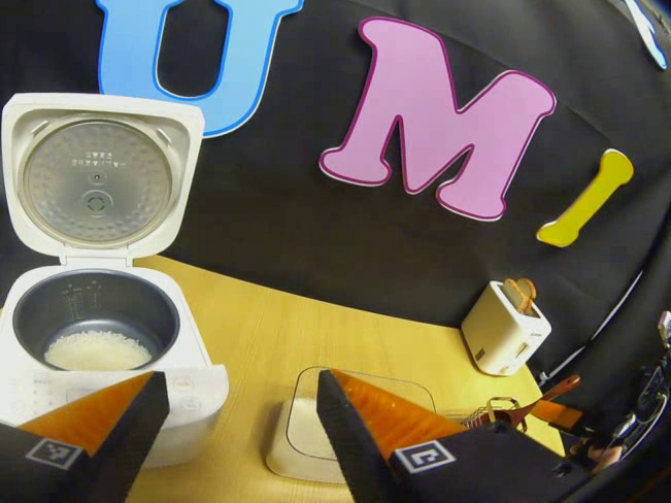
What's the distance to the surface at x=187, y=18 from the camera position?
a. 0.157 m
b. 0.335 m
b
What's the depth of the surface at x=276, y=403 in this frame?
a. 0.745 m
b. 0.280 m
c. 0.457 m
c
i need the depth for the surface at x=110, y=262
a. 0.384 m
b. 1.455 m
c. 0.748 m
a
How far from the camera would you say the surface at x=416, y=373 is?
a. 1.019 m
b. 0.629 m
b
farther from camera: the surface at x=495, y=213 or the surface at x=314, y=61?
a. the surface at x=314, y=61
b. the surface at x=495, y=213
b
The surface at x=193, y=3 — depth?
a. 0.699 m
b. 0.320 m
b
